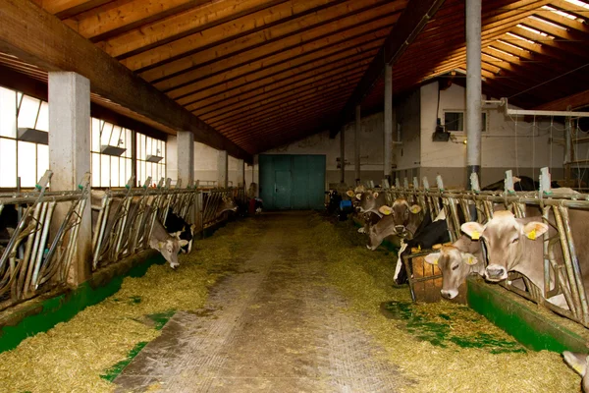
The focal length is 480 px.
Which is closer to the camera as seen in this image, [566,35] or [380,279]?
[380,279]

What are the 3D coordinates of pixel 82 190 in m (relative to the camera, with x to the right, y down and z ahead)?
(-2.34, -0.07, 5.32)

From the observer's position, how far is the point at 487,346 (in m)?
4.29

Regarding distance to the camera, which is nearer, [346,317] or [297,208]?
[346,317]

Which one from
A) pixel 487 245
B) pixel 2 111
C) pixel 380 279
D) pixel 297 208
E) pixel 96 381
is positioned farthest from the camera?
pixel 297 208

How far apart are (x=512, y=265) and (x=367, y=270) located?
360 cm

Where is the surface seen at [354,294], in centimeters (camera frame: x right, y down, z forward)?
(80, 129, 637)

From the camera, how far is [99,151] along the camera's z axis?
1680 cm

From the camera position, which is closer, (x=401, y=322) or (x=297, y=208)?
(x=401, y=322)

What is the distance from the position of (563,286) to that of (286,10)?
537cm

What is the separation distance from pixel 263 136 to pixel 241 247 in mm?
9678

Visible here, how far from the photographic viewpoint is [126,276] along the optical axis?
22.6 feet

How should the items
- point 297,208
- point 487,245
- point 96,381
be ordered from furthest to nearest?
point 297,208 → point 487,245 → point 96,381

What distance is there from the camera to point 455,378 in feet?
11.4

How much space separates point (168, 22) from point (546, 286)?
520 centimetres

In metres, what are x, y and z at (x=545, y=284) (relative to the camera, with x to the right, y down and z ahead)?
(2.22, 0.78, 4.26)

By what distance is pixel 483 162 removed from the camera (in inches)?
739

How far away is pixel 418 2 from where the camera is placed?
8.63 m

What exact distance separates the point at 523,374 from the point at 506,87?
662 inches

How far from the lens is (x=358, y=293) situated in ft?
21.0

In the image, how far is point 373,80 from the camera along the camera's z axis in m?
13.8

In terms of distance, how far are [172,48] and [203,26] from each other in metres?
0.84

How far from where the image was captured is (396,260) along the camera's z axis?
8.81 meters
